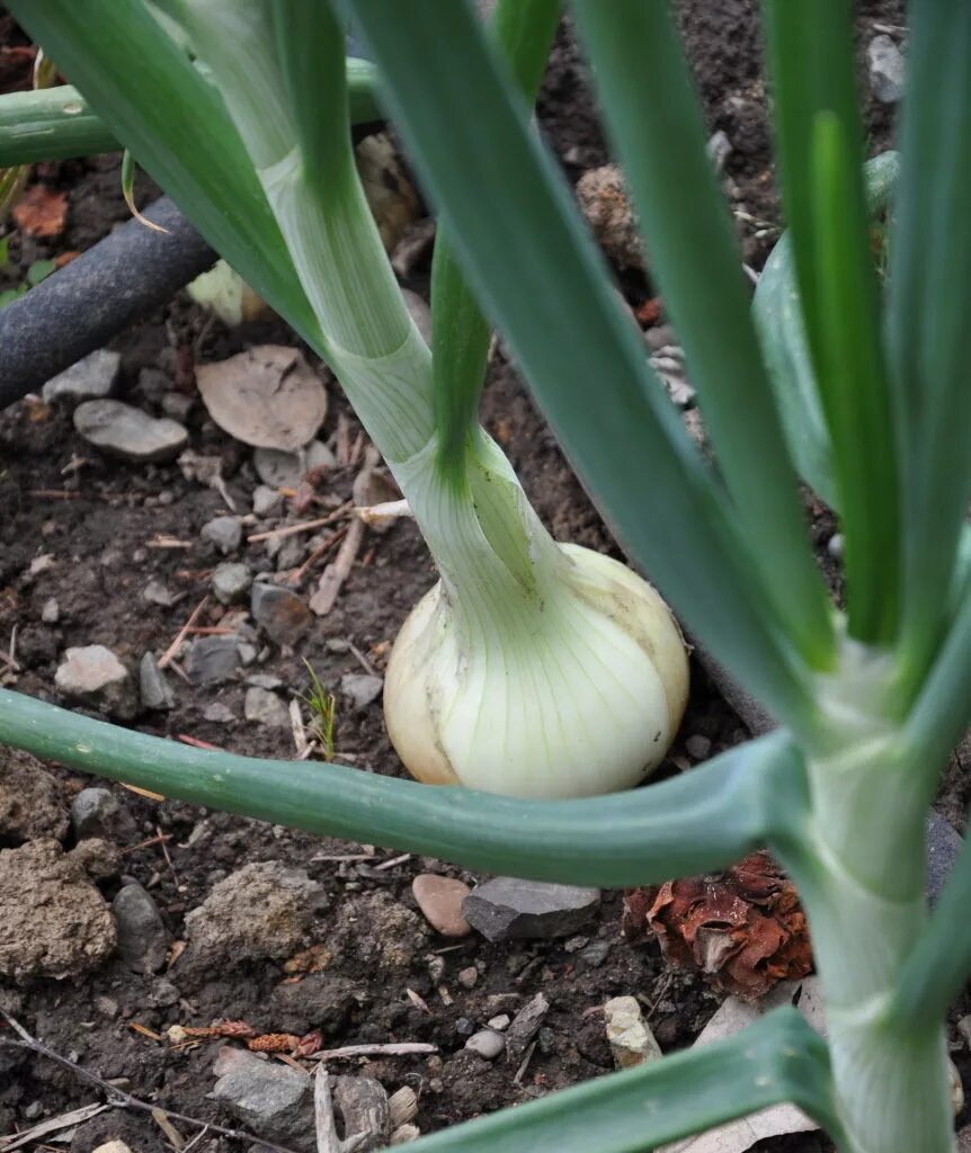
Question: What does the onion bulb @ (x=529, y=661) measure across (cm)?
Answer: About 7.8 cm.

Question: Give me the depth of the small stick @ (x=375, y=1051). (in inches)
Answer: Roughly 20.5 in.

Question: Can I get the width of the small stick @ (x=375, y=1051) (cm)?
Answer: About 0.3 cm across.

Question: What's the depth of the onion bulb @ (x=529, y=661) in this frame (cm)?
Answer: Maybe 53.5 cm.

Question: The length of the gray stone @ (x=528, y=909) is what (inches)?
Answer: 1.4 in, roughly.

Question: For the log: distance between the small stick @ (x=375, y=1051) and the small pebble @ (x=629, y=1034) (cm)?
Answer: Approximately 6.5 cm.

